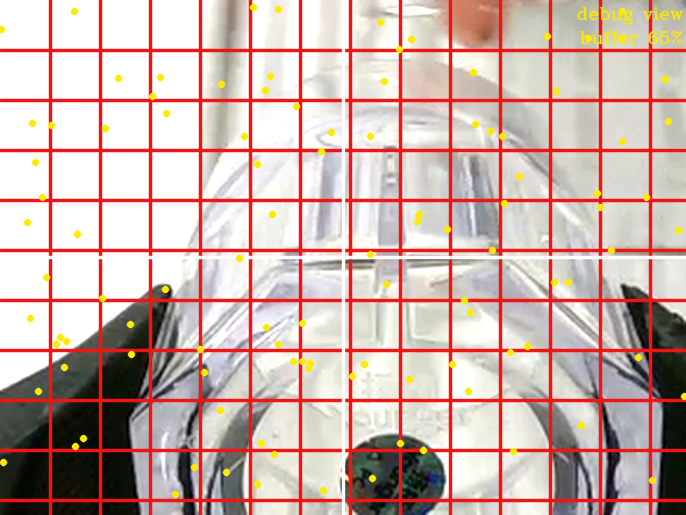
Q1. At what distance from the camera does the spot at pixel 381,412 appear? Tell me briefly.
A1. Looks like 0.118 m.

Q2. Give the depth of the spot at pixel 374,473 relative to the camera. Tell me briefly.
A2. Depth: 0.123 m.

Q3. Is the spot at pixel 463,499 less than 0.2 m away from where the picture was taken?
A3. Yes

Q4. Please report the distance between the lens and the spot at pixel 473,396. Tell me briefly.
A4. Somewhere near 0.116 m.

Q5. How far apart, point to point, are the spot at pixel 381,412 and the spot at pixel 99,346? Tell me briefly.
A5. Around 0.038 m.

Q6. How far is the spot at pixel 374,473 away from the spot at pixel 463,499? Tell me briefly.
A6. roughly 0.012 m

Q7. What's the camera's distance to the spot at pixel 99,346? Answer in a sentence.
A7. That's 0.124 m.

